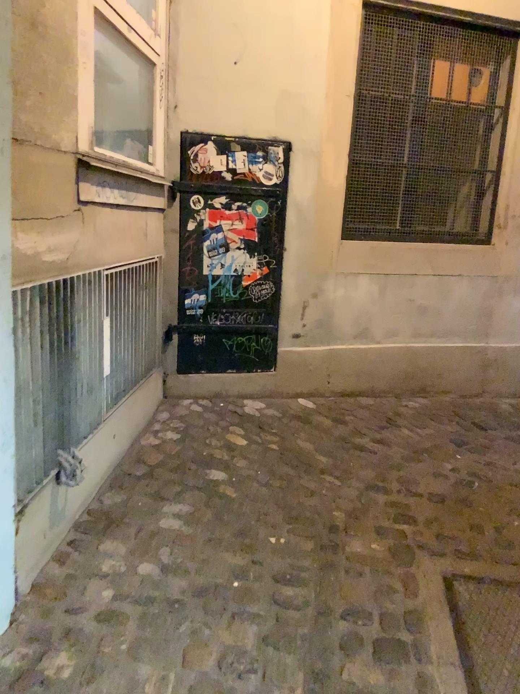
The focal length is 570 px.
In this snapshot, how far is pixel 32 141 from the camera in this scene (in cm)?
154

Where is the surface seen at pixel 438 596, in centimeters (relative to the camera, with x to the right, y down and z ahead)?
(56, 80, 179)

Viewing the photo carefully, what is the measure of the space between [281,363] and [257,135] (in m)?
1.26

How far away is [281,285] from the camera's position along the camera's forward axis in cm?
322

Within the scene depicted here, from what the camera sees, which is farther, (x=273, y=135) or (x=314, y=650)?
(x=273, y=135)

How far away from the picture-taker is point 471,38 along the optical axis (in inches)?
133

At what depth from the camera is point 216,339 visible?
3184mm

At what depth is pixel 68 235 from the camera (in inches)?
70.8

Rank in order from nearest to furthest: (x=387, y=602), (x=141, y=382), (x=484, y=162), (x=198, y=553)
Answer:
(x=387, y=602)
(x=198, y=553)
(x=141, y=382)
(x=484, y=162)

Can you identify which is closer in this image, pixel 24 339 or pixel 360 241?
pixel 24 339

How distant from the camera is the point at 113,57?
2.49m

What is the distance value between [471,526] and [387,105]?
2.31 m

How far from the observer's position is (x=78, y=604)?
165cm

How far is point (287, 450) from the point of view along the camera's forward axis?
272 centimetres

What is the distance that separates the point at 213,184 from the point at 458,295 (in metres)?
1.69

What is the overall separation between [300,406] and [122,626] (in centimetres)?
183

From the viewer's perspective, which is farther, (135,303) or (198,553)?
(135,303)

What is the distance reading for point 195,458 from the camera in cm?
256

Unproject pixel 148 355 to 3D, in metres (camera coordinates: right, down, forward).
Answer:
(-0.55, 0.08, 2.86)

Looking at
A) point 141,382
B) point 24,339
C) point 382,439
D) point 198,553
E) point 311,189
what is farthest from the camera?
point 311,189

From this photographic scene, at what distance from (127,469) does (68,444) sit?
1.74ft

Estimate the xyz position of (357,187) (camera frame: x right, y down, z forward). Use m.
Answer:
(0.57, -0.88, 3.30)

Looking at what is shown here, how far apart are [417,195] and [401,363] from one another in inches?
40.3
